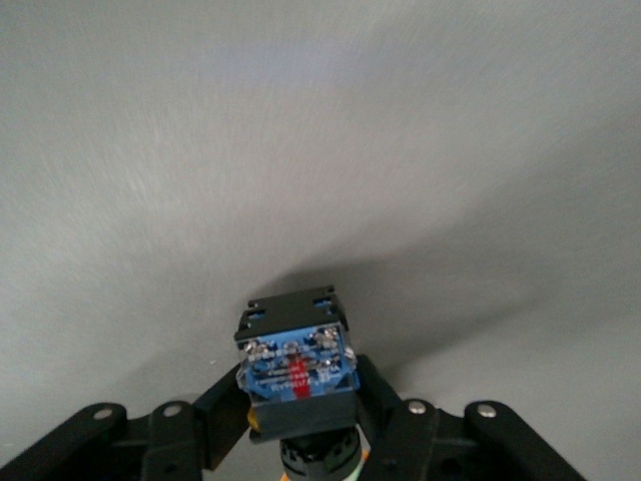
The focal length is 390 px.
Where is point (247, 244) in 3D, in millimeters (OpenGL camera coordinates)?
(-31, -1, -158)

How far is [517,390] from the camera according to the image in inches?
6.85

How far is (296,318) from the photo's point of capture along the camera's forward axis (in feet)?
0.420

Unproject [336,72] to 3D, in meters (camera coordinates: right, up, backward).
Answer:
(0.005, 0.060, -0.137)

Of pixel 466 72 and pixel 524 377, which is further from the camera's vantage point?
pixel 524 377

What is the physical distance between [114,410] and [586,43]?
0.615 feet

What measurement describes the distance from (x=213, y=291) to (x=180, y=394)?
0.057 meters

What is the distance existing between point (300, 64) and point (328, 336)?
9.4cm

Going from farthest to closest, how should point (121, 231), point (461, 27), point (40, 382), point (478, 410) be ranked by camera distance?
point (40, 382) > point (121, 231) > point (461, 27) > point (478, 410)

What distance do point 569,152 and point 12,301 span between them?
23.8 cm

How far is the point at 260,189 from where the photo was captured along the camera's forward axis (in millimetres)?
151

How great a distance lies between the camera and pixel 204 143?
14.6 cm

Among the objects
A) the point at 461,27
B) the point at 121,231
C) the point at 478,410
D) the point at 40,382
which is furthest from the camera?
the point at 40,382

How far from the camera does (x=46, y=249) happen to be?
0.162m

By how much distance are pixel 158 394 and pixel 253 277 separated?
0.256 ft

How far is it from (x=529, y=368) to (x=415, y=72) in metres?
0.134

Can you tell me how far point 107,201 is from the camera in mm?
155

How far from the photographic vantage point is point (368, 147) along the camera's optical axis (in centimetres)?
14.5

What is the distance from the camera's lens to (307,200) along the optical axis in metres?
0.151

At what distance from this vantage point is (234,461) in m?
0.192

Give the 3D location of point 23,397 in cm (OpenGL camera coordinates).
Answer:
(-14.5, -7.5, -18.6)
